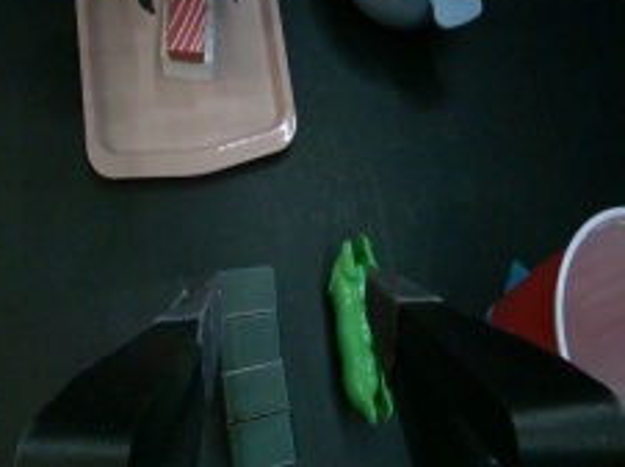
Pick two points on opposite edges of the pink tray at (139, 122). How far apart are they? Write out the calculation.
Actual size ≈ 14.9 cm
Opposite edges: (81, 37), (277, 24)
Size in pixels = √((277 - 81)² + (37 - 24)²) = 196 px
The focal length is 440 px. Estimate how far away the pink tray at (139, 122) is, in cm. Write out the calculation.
Distance from the camera = focal length · actual size / size in pixels = 440 · 14.9 / 196 = 33.4 cm
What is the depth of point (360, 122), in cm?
34.9
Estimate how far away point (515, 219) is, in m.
0.347
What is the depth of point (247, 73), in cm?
34.1
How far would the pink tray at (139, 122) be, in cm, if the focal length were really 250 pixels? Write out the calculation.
Distance from the camera = focal length · actual size / size in pixels = 250 · 14.9 / 196 = 19.0 cm
